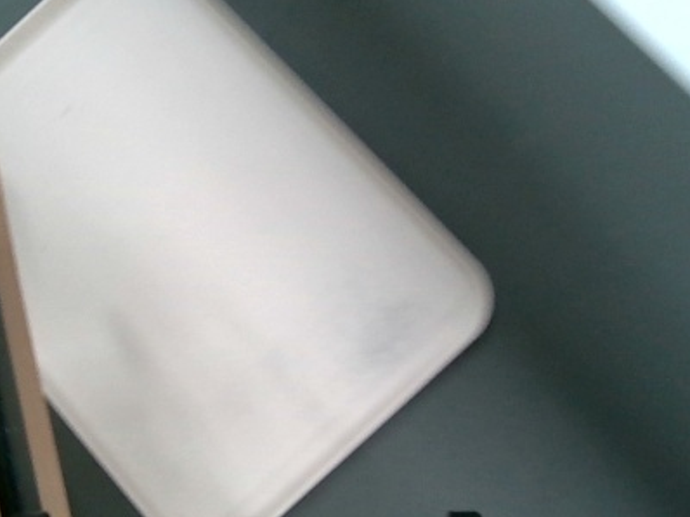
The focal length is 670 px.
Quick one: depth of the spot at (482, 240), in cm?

Approximately 46.2 cm.

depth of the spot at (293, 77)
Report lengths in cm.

It's roughly 48.0 cm from the lens.

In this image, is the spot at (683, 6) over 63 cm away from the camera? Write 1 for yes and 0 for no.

0

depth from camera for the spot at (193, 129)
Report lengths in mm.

Maybe 475 mm.

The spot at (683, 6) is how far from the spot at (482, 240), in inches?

Approximately 8.4 in.

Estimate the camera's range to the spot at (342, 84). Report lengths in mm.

The spot at (342, 84) sits about 479 mm away.

